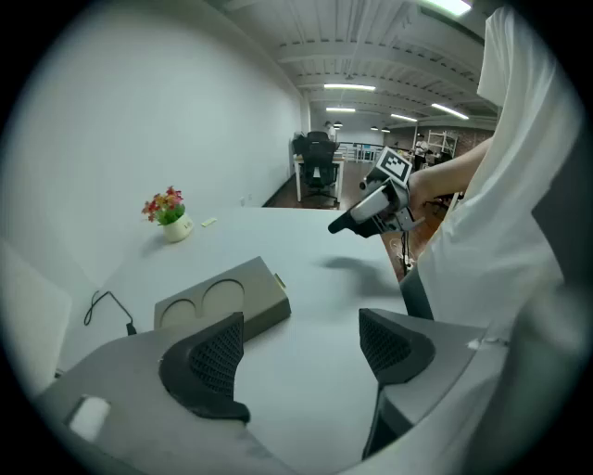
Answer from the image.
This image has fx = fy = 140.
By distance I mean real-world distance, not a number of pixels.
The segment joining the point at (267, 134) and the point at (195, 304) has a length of 260.2 cm.
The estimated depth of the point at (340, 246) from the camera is 39.2 cm.
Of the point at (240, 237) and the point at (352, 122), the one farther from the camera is the point at (352, 122).
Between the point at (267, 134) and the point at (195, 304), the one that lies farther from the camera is the point at (267, 134).
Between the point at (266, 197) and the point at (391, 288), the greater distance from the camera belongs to the point at (266, 197).
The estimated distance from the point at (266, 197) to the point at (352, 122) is 467.9 cm.
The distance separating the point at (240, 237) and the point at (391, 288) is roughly 46.4 cm.
